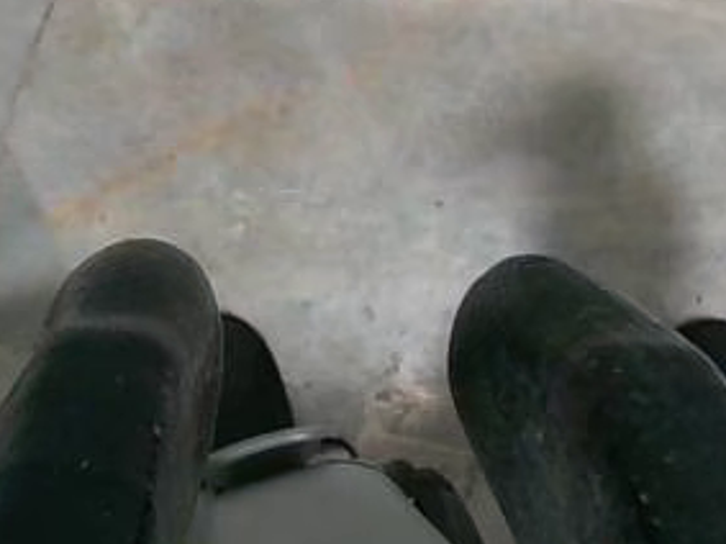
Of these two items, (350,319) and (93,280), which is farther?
(350,319)

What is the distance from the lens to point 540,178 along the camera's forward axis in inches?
26.93

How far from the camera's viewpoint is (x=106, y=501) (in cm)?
6.2

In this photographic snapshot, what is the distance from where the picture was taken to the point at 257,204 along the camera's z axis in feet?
2.146

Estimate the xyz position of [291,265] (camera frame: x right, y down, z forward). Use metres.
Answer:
(-0.046, -0.005, 0.656)

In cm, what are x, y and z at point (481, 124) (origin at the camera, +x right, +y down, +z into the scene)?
(7.4, -9.5, 67.9)

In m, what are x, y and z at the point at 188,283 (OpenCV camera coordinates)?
(-0.016, 0.001, 0.093)

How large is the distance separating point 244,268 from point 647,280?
25.9 centimetres

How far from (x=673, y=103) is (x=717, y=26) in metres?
0.061

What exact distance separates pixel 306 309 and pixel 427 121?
142 mm

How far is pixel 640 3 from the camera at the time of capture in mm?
698

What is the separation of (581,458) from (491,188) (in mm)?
610

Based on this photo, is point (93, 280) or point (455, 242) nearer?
point (93, 280)

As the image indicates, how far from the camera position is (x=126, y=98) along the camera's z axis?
64.3 cm

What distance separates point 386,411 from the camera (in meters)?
0.662

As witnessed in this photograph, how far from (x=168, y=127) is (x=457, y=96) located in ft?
0.611

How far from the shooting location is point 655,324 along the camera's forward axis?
8.5 cm

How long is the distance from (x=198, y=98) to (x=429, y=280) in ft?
0.608

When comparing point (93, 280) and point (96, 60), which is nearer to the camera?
point (93, 280)

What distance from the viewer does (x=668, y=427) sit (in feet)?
0.232

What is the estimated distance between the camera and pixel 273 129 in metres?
0.657
